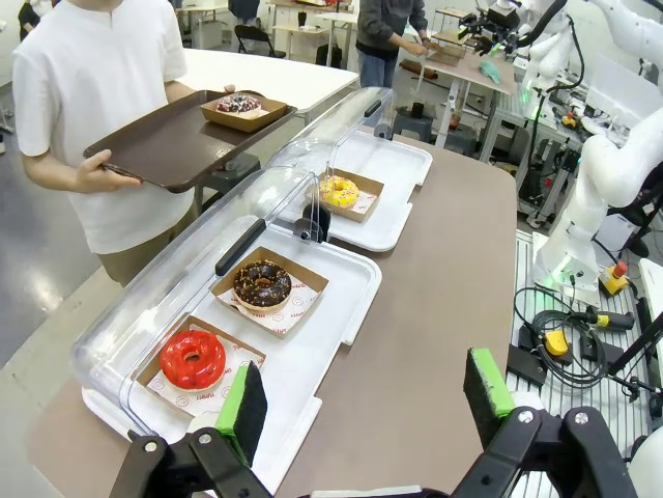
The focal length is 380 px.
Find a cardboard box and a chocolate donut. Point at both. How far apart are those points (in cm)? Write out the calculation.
Cardboard box: pixel (282, 321), depth ≈ 55.8 cm
Chocolate donut: pixel (261, 285), depth ≈ 58.1 cm
Gap across the image ≈ 6.2 cm
Depth gap = 58.1 - 55.8 = 2.3 cm
Distance = sqrt(gap across the image^2 + depth gap^2) = sqrt(6.2^2 + 2.3^2) = 6.6 cm
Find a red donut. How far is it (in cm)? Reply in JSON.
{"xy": [192, 360], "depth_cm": 46.8}
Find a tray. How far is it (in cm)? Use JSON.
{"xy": [155, 155], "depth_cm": 55.3}
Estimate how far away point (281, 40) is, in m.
3.557
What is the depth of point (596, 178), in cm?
72.8
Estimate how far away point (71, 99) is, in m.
0.484
